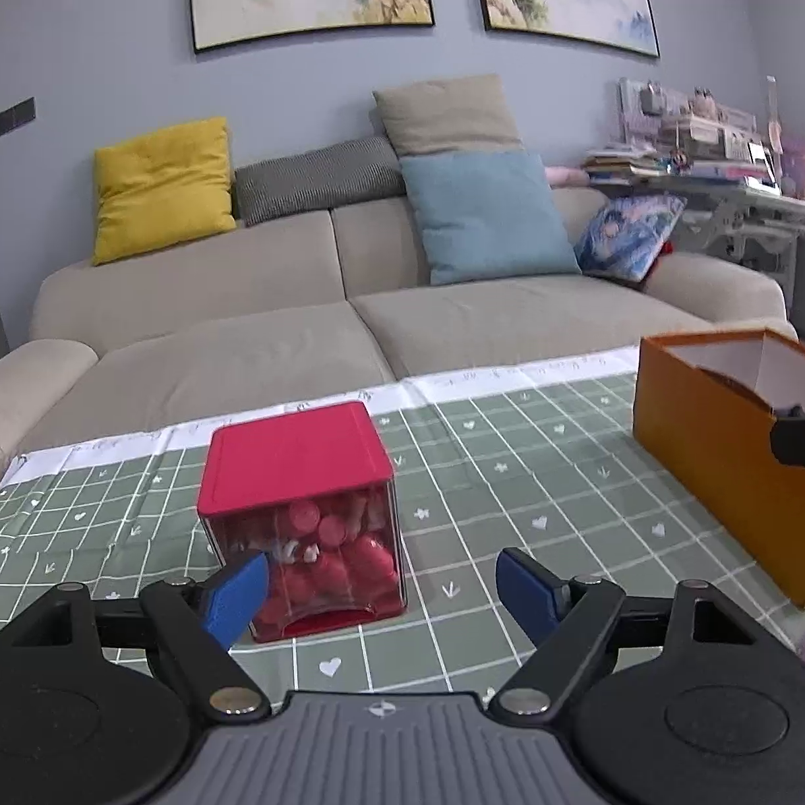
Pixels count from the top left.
Relative position in the image: is the orange box at [710, 394] right or left of the red cube container at [300, 486]?
Answer: Right
Estimate the width of the red cube container at [300, 486]: is it below 0.06 m? (yes/no)
Answer: No
